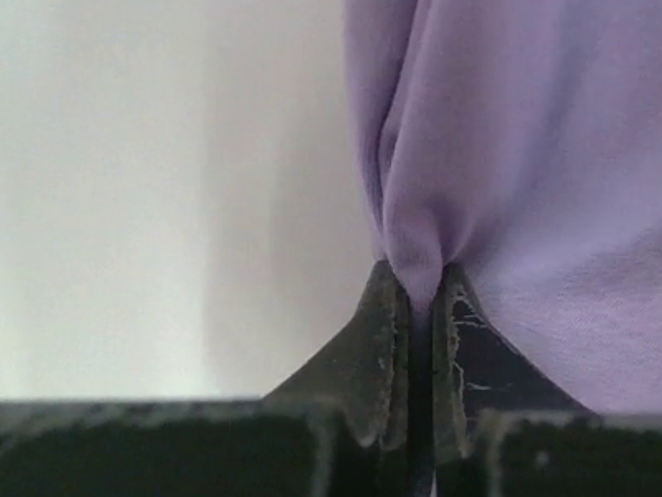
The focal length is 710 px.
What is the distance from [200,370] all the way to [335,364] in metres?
0.19

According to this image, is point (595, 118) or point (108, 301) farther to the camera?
point (108, 301)

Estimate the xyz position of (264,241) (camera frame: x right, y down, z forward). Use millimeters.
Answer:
(-21, -3, 241)

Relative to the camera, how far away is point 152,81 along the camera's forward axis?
0.823 ft

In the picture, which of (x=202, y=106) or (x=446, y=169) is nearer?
(x=446, y=169)

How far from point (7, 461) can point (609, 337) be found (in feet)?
0.47

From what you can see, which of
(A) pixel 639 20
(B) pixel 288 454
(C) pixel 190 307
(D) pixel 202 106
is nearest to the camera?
(B) pixel 288 454

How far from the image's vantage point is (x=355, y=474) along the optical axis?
0.04 metres

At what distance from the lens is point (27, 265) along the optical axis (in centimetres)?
31.7

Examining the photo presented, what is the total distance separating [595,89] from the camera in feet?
0.46

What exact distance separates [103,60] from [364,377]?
0.21 metres

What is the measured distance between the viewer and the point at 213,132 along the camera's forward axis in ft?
0.79

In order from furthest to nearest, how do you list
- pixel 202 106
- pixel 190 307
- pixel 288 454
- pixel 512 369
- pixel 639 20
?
pixel 190 307, pixel 202 106, pixel 639 20, pixel 512 369, pixel 288 454

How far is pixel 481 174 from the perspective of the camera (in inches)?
5.70

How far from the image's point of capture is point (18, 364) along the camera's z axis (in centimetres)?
33.8

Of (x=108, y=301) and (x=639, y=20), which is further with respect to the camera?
(x=108, y=301)

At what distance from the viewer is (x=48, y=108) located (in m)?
0.28

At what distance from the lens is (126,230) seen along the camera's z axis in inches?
10.91

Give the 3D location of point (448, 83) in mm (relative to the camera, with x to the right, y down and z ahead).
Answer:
(24, -33, 140)

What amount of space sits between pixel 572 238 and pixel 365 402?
89mm

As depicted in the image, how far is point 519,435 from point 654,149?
12.6 centimetres

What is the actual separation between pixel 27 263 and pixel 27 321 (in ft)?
0.09

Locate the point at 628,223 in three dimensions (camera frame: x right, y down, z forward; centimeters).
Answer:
(6.5, -0.5, 14.7)
